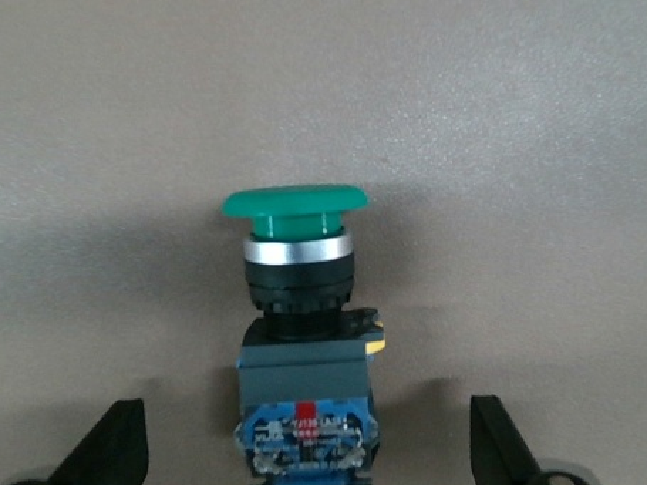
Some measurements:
How far does pixel (451, 259) lie from the point of view of this shot (millimetres)? Return JSON.
=> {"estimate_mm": 161}
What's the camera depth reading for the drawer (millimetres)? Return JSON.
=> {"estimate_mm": null}
depth of pixel (393, 84)
Use millimetres. Return JSON.
=> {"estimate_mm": 157}
